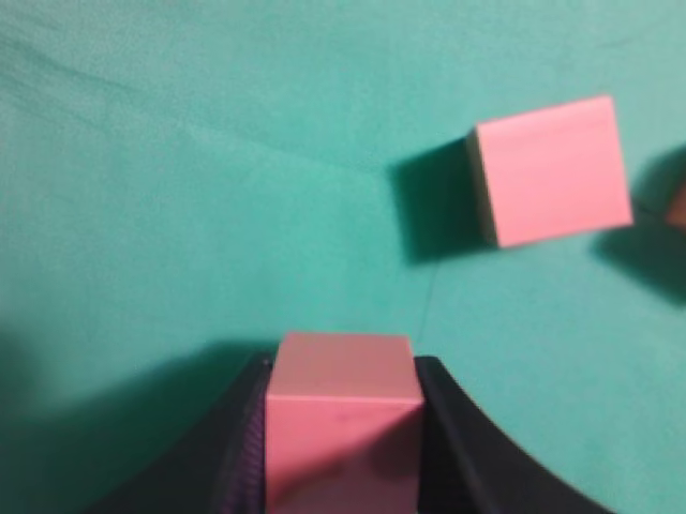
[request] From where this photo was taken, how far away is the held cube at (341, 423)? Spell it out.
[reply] Ten centimetres
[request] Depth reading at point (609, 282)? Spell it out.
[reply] Fifteen centimetres
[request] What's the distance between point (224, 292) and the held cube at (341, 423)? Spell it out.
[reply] Eight centimetres
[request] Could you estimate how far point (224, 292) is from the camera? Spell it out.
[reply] Seventeen centimetres
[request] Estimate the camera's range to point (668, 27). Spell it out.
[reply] Fourteen centimetres
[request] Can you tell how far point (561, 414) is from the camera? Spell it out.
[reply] Sixteen centimetres
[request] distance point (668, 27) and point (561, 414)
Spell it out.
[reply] Eleven centimetres
